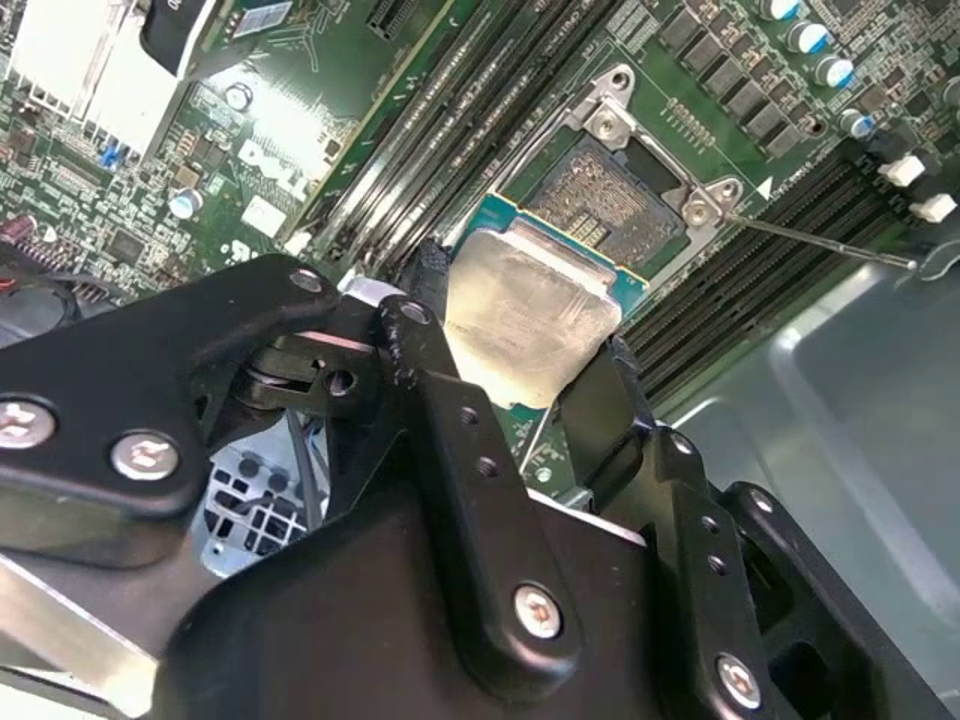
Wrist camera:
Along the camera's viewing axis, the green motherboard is 20 centimetres out.
